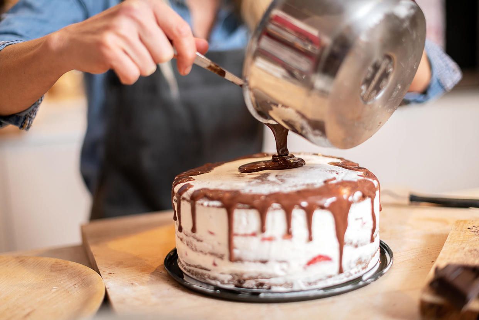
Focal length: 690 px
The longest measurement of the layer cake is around 9 inches.
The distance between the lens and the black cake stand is 30 inches.
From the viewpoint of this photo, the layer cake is 31 inches away.
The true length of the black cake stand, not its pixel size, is 10 inches.
